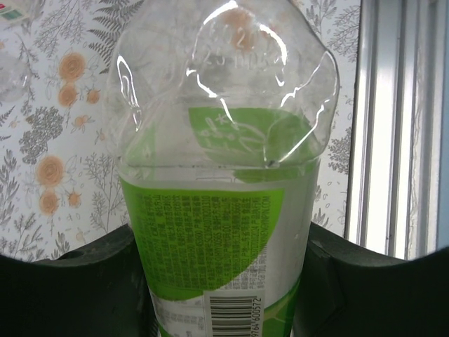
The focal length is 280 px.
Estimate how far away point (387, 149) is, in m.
0.30
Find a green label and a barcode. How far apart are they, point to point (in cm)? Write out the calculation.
Green label: pixel (198, 238), depth ≈ 6.5 cm
Barcode: pixel (236, 316), depth ≈ 7.8 cm
Offset across the image ≈ 2.7 cm
Depth offset = 7.8 - 6.5 = 1.3 cm
Total distance = sqrt(offset across the image^2 + depth offset^2) = sqrt(2.7^2 + 1.3^2) = 3.0 cm
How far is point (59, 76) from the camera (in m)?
0.38
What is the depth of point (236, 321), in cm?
7.9
